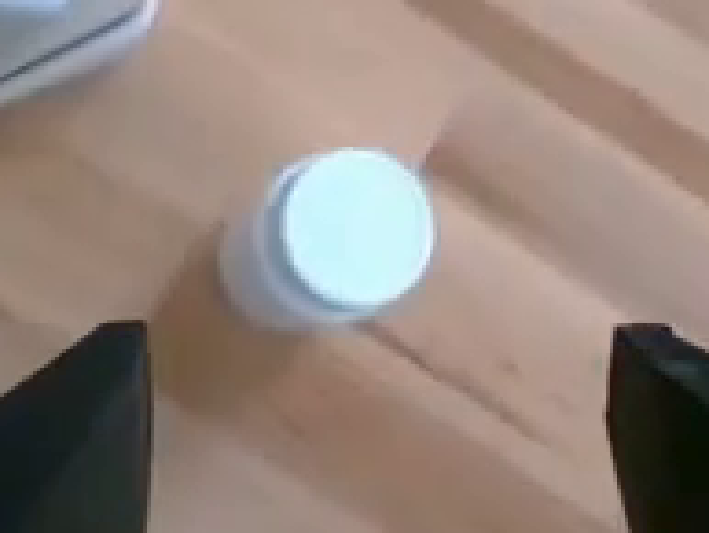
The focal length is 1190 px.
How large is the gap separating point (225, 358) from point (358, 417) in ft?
0.13

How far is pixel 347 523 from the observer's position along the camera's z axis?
1.096ft

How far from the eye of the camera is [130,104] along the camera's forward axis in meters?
0.33

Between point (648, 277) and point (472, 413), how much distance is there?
7.0cm

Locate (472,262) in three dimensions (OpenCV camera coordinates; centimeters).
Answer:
(3.4, -0.2, 35.1)

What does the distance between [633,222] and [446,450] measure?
91mm

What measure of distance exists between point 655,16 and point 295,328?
15.4cm

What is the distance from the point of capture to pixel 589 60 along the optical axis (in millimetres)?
369

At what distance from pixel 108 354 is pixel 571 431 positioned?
274 millimetres

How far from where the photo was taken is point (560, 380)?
0.36 m

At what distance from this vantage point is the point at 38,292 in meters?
0.31

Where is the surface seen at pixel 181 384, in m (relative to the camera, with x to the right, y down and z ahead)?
(-0.047, 0.031, 0.323)

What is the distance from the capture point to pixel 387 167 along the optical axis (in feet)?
0.88

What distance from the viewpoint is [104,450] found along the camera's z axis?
86 millimetres

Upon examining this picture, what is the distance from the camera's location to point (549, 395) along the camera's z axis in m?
0.35

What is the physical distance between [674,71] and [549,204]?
62 millimetres

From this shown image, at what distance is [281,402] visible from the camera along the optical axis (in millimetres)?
332

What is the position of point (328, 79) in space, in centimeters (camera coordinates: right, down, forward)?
(-0.8, -5.5, 34.3)
